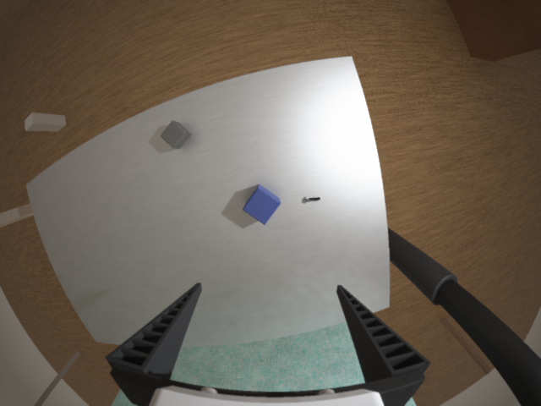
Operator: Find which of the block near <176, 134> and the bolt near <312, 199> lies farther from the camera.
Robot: The bolt, by depth.
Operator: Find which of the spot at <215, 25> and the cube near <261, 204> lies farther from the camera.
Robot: The spot at <215, 25>, by depth.
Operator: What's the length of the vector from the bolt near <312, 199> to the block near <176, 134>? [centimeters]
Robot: That's roughly 24.4 centimeters.
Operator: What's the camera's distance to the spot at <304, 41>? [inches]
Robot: It's about 40.1 inches away.
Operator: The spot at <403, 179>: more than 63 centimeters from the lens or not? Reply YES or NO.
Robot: YES
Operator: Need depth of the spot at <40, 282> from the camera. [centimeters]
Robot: Approximately 138.6 centimeters.
